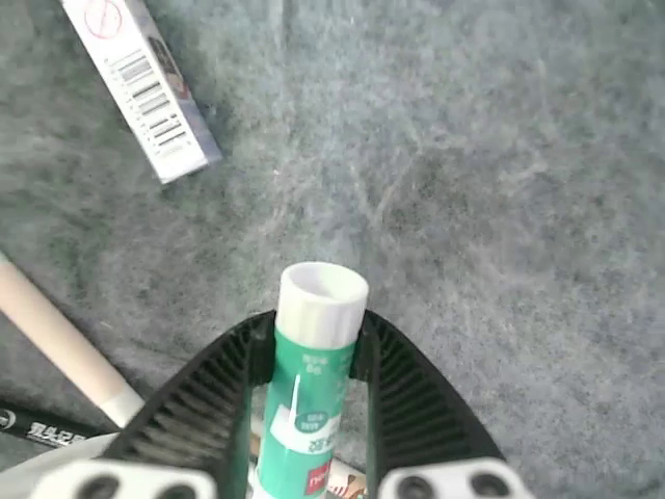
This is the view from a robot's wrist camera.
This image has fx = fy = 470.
<question>closest to cam between point [140, 274] and the green glue stick near [310, 406]?</question>
<answer>The green glue stick near [310, 406]</answer>
<question>distance camera point [312, 452]</question>
<answer>12.2 centimetres</answer>
<question>How far into the scene is point [629, 359], counting from the camera?</question>
<answer>16.5 centimetres</answer>
<question>What's the range from the camera to point [382, 106]?</question>
<answer>14.6 centimetres</answer>
<question>Checking: how far is point [611, 395] from my camera right now?</question>
<answer>16.9 centimetres</answer>
<question>How far is it from the green glue stick near [310, 406] over to point [629, 359]?</question>
<answer>11.8 centimetres</answer>
<question>how far away is point [62, 453] from the camera in this shot</question>
<answer>16.6 centimetres</answer>
